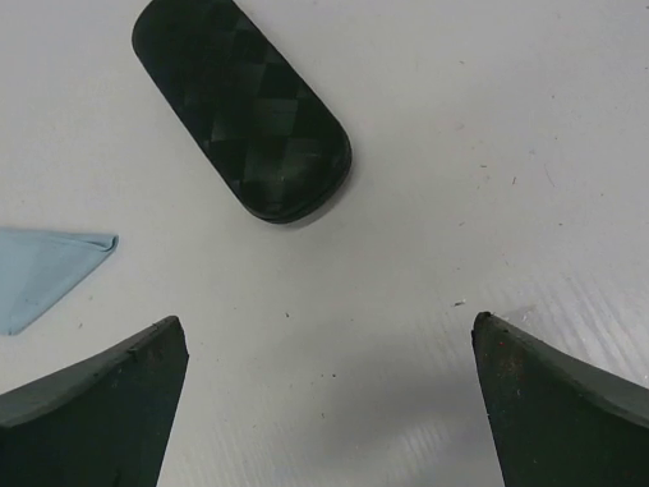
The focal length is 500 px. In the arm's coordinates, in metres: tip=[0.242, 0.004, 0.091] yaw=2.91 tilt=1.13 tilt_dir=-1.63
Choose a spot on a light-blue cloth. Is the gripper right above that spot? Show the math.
Light-blue cloth: at (10, 274)
Spot straight below the gripper: (391, 343)
Gap right in the image: about -0.236 m
Gap up in the image: about 0.046 m
Image right, in the arm's axes = (cos(yaw), sin(yaw)) = (cos(2.91), sin(2.91)) = (-0.973, 0.230)
Image up, in the arm's axes = (-sin(yaw), cos(yaw)) = (-0.230, -0.973)
Move = gap right * image right + gap up * image up = -0.236 * (-0.973, 0.230) + 0.046 * (-0.230, -0.973) = (0.219, -0.099) m
New position = tip + move = (0.242, 0.004) + (0.219, -0.099) = (0.461, -0.095) m
Length of the move = sqrt(0.219^2 + (-0.099)^2) = 0.240 m
Lined up (within 0.02 m)? 0.240 >= 0.02, so no
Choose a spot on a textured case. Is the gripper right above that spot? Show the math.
Textured case: at (261, 125)
Spot straight below the gripper: (391, 343)
Gap right in the image: about -0.050 m
Gap up in the image: about 0.097 m
Image right, in the arm's axes = (cos(yaw), sin(yaw)) = (cos(2.91), sin(2.91)) = (-0.973, 0.230)
Image up, in the arm's axes = (-sin(yaw), cos(yaw)) = (-0.230, -0.973)
Move = gap right * image right + gap up * image up = -0.050 * (-0.973, 0.230) + 0.097 * (-0.230, -0.973) = (0.026, -0.106) m
New position = tip + move = (0.242, 0.004) + (0.026, -0.106) = (0.268, -0.102) m
Length of the move = sqrt(0.026^2 + (-0.106)^2) = 0.109 m
Lined up (within 0.02 m)? 0.109 >= 0.02, so no
